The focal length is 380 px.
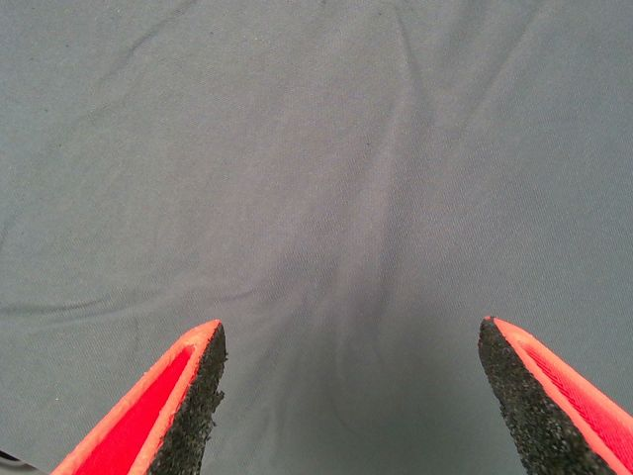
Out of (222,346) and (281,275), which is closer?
(222,346)

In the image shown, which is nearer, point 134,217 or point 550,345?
point 134,217

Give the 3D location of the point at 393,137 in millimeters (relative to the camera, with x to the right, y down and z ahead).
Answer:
(37, -54, 190)

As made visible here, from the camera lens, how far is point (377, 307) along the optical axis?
0.647 feet

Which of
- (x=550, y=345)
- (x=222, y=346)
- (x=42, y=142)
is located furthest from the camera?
(x=550, y=345)

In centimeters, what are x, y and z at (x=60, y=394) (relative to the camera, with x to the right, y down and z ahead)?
(-12.8, 7.5, 18.7)

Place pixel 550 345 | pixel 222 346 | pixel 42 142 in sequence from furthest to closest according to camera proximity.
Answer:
pixel 550 345 → pixel 42 142 → pixel 222 346

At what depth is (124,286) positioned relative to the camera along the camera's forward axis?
0.18 m

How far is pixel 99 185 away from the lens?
18.0 cm

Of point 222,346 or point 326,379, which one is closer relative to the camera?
point 222,346

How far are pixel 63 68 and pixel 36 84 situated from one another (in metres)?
0.01

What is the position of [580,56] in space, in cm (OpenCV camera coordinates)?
(13.5, -9.7, 19.5)

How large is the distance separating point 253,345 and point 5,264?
0.408 feet

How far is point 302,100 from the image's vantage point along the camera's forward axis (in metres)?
0.18

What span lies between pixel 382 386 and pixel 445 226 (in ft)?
0.30

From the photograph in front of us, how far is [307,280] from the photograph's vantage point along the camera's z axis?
7.59 inches

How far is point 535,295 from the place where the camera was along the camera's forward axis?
20.4 cm

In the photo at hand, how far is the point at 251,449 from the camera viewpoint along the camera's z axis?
0.20 m

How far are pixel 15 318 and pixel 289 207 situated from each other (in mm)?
143

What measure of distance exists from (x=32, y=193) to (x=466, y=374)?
0.774 feet

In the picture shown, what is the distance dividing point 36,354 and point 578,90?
0.30m

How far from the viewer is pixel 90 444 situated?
6.1 centimetres

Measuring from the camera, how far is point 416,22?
0.611 feet
